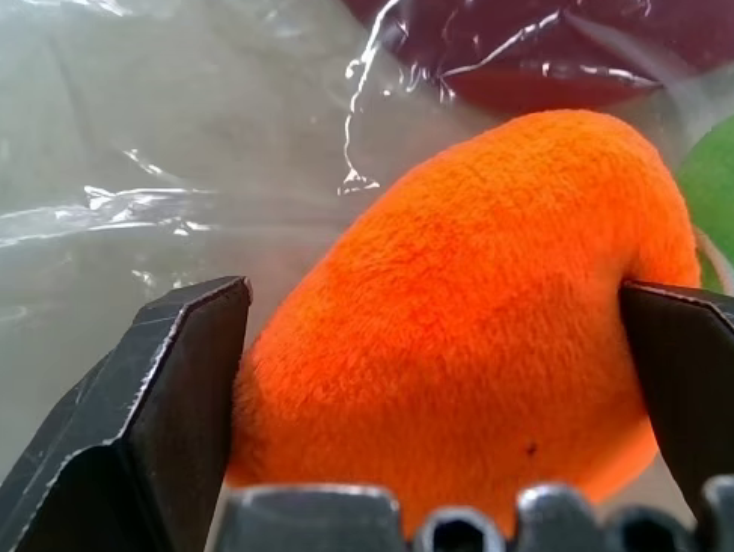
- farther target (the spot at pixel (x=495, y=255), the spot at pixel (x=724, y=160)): spot at pixel (x=724, y=160)
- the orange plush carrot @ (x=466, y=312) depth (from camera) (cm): 8.7
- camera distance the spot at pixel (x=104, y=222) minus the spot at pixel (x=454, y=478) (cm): 3.1
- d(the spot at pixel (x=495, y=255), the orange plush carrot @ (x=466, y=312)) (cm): 1.0
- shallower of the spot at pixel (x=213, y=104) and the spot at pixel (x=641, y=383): spot at pixel (x=641, y=383)
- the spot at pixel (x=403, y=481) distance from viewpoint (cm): 8.5
